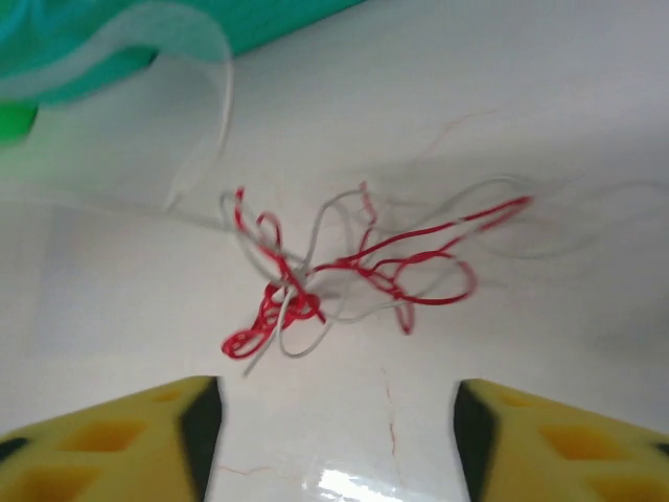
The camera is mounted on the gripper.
<question>Need the farther of point (51,292) and the table @ (544,126) from the camera. If something is missing from the image, reply 'n/a'.</question>
<answer>point (51,292)</answer>
